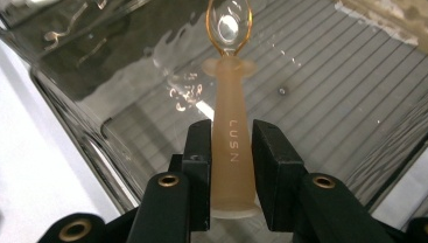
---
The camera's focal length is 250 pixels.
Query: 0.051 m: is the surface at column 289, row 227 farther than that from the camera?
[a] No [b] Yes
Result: b
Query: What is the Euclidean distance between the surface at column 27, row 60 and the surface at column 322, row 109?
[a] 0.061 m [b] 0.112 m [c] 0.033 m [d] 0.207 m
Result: d
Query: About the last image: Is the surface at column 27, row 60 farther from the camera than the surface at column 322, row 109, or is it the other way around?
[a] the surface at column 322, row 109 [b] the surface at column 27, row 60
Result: a
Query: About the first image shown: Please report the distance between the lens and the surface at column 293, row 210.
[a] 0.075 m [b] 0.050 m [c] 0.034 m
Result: a
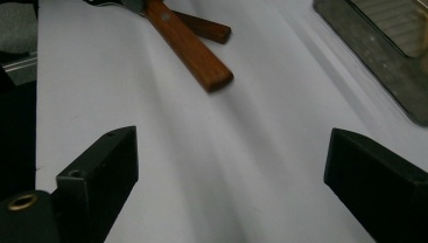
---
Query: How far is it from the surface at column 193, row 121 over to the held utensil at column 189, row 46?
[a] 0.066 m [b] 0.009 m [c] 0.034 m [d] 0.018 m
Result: a
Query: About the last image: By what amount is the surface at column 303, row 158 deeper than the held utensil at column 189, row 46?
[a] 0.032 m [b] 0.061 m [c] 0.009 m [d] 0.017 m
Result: a
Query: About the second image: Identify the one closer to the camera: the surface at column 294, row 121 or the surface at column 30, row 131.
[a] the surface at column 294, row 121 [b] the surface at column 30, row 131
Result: a
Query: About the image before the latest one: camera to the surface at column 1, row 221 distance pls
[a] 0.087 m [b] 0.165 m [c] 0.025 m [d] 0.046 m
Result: b
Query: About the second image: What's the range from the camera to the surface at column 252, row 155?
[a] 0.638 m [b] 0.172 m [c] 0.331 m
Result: b
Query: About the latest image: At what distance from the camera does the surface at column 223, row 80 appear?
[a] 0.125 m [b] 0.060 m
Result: a
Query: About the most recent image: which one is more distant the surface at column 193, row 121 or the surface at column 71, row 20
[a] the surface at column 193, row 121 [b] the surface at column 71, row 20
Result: b
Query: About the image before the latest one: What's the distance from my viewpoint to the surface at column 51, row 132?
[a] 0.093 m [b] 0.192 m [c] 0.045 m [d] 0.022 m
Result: b
